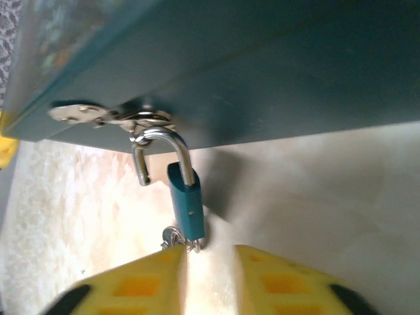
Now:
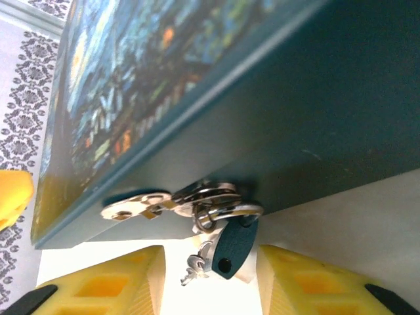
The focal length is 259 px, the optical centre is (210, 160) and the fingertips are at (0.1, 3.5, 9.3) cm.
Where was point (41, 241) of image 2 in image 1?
[9, 128]
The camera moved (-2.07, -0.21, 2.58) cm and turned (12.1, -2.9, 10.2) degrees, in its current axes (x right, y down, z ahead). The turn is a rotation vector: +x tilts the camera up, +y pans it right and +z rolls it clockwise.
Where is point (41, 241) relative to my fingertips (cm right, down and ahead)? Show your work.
Same point in image 1: (9, 128)
Lens distortion: small
Without the rotation = (9, 128) rotated by (-12.1, 2.9, -10.2) degrees = (30, 217)
Disparity in y = 217 − 241 = -24 px
Pixels from centre = 217 − 160 = 57 px
Depth = (focal length × move down − pixels from centre × move ahead) / disparity = (259 × (-0.21) − 57 × 2.58) / (-24) = (-54.39 − 147.06) / (-24) = -201.45 / (-24) = 8.4 cm
Right of the camera = (x − centre x) × depth / focal length = (41 − 210) × 8.4 / 259 = -5.5 cm
Down from the camera = (y − centre y) × depth / focal length = (241 − 160) × 8.4 / 259 = 2.6 cm
Offset = (right, down, depth) − fingertips = (-5.5, 2.6, 8.4) − (0.1, 3.5, 9.3) = (-5.6, -0.9, -0.9) cm
Would closing now pinch that exact spot? no
